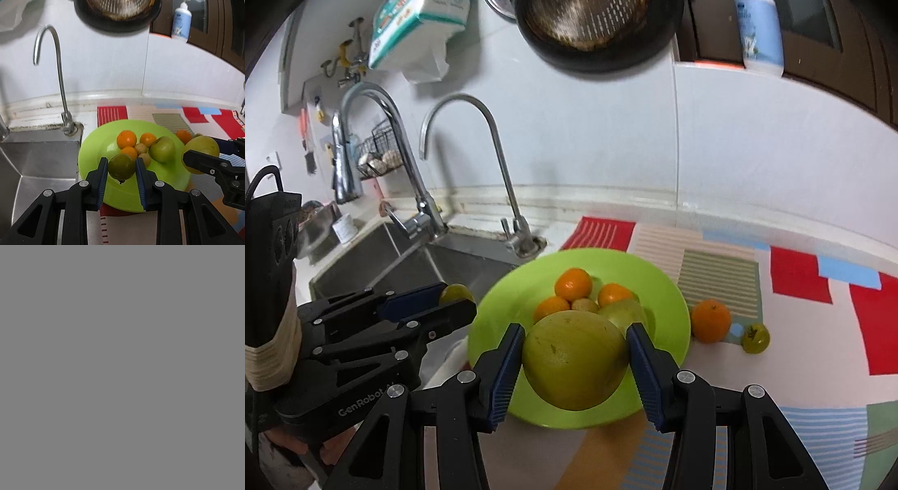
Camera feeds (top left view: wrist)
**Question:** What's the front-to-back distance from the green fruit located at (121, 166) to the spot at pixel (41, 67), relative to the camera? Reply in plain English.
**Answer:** Depth-wise, the spot at pixel (41, 67) exceeds the green fruit located at (121, 166) by 16.9 cm.

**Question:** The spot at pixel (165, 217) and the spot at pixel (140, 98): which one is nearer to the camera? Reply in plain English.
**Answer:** From the camera's viewpoint, the closer of the spot at pixel (165, 217) and the spot at pixel (140, 98) is the spot at pixel (165, 217).

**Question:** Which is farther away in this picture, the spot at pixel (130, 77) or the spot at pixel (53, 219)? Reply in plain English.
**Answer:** Between the spot at pixel (130, 77) and the spot at pixel (53, 219), the one lying at greater depth is the spot at pixel (130, 77).

